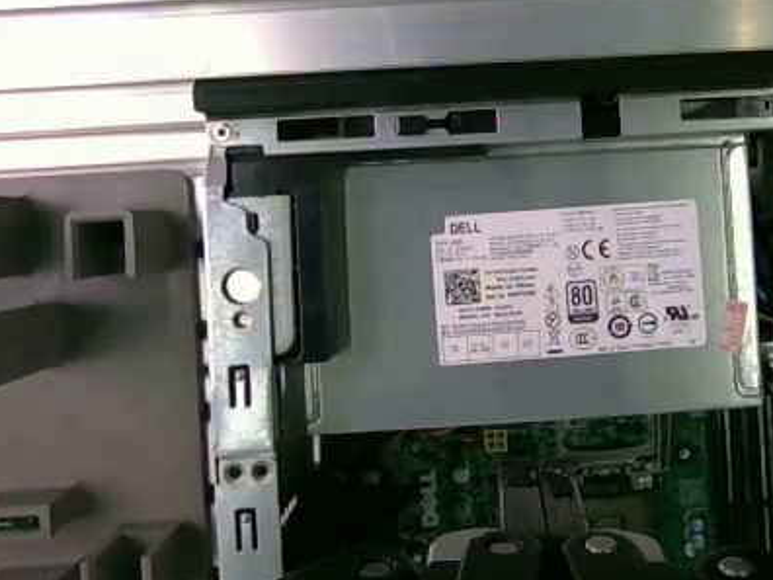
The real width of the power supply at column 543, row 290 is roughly 3 in.
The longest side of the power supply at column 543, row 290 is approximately 5 in.
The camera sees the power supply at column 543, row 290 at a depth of 9 in.
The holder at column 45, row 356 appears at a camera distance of 14 in.
